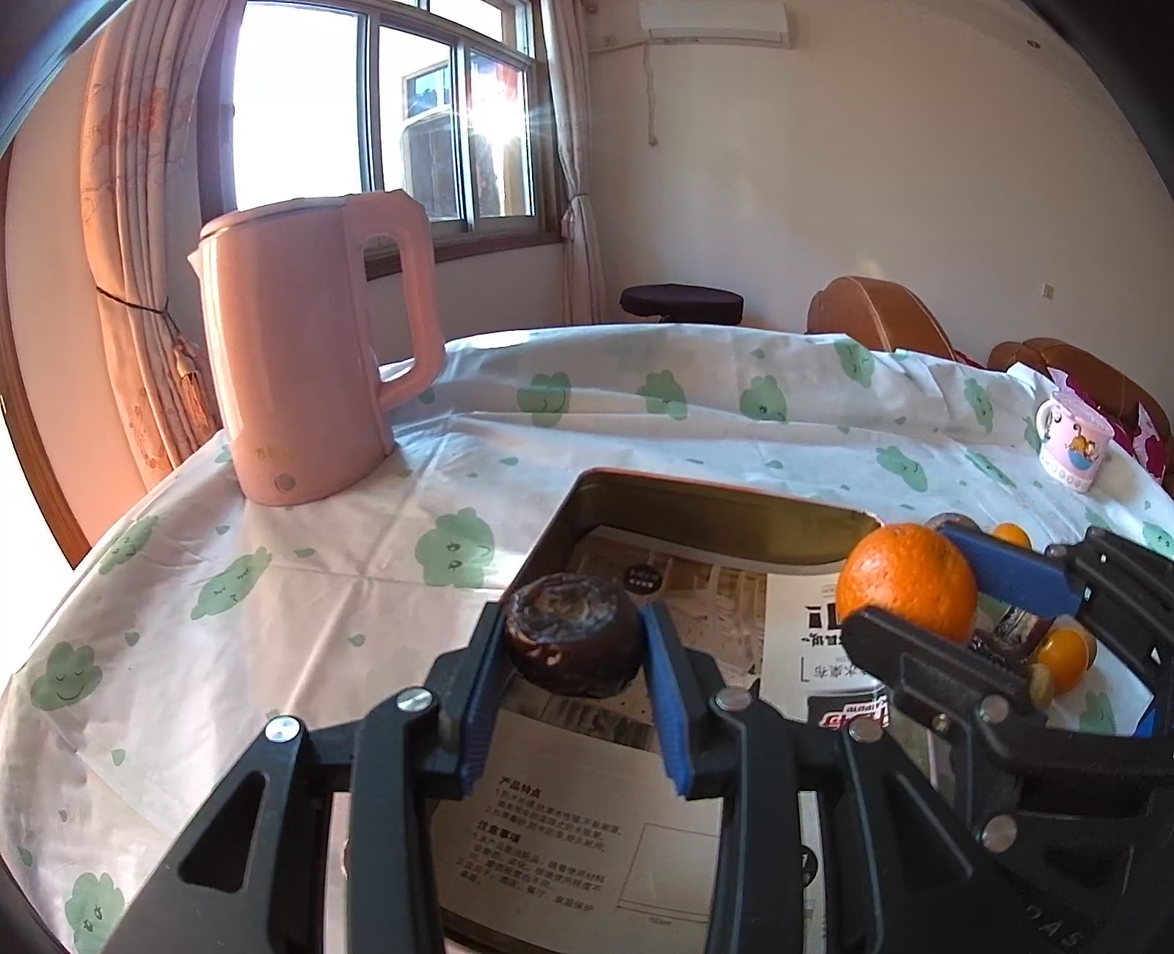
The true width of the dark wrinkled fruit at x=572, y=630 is 3.3 centimeters.
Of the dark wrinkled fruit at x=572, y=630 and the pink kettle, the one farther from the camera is the pink kettle.
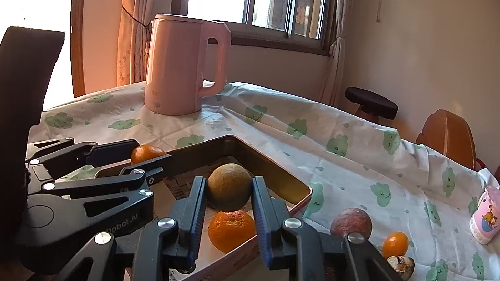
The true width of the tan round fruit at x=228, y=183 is 2.4 centimeters.
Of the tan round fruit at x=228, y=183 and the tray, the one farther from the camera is the tray.
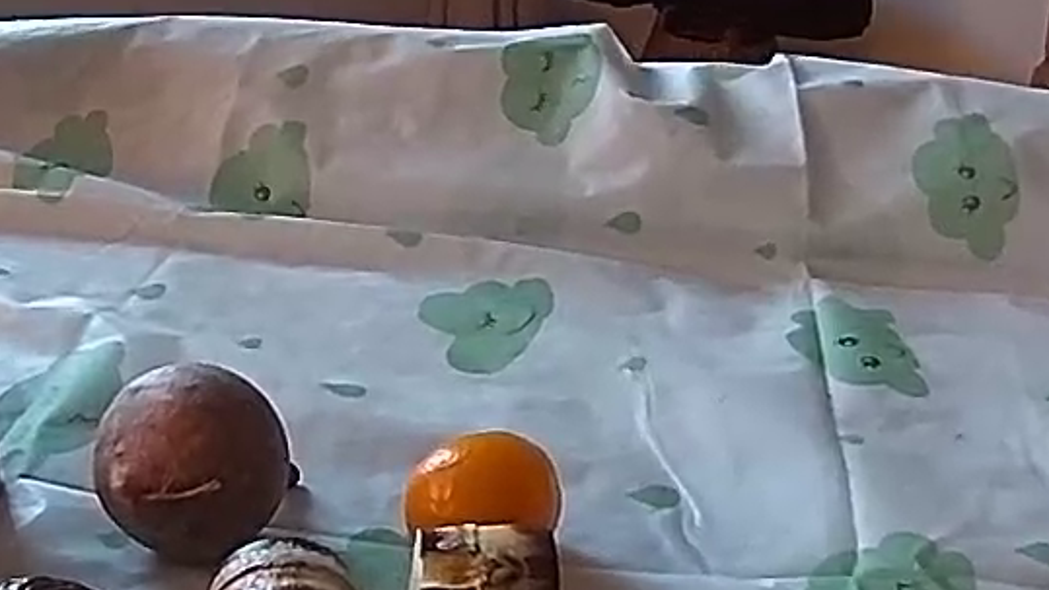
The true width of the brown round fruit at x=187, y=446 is 4.6 centimeters.
